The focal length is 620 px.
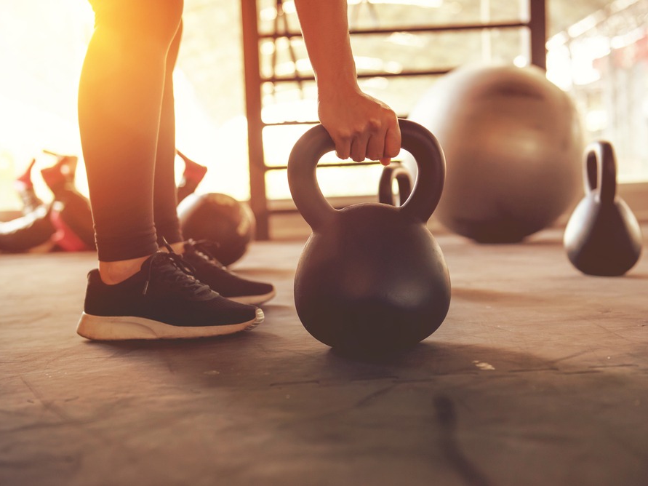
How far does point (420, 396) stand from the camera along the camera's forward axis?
0.86m

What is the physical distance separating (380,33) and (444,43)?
8785mm

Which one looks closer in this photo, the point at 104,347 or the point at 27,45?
the point at 104,347

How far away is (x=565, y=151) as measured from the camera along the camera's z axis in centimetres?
275

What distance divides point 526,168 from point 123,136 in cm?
200

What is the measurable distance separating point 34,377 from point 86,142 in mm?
428

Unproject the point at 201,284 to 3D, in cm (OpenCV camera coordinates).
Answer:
(-25, 9, 129)

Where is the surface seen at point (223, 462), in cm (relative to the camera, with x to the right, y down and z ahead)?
(-11, 24, 66)

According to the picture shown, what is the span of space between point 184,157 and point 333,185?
5908 millimetres

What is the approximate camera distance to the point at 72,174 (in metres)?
3.38

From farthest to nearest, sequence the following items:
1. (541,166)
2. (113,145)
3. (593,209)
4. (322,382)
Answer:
(541,166), (593,209), (113,145), (322,382)

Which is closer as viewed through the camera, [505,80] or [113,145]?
[113,145]

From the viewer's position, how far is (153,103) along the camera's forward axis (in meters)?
1.18

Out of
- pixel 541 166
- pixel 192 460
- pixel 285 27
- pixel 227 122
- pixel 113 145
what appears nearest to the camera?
pixel 192 460

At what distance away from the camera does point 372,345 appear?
3.40 feet

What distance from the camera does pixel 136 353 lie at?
1152 mm

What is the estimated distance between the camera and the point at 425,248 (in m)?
1.03

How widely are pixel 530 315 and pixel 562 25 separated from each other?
34.8 feet

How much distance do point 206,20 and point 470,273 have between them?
7572mm

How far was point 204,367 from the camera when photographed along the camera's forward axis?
104 cm

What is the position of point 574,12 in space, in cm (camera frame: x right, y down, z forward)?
(414, -382, 1031)

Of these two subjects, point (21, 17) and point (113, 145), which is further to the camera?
point (21, 17)

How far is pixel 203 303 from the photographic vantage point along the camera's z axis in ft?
4.06
